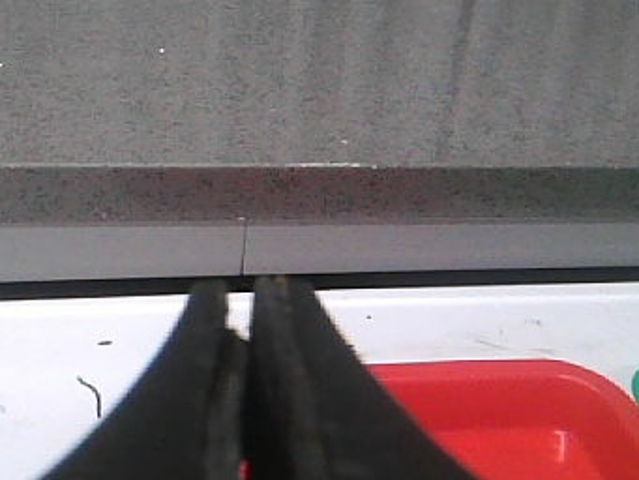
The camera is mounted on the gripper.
1. what depth is point (435, 287) at
[1] 64 centimetres [2] 113 centimetres
1
2. quick check: point (60, 404) or point (51, 66) closer to cam?
[1] point (51, 66) [2] point (60, 404)
2
3. In this picture, how far from the camera is point (484, 51)?
[1] 80 centimetres [2] 125 centimetres
1
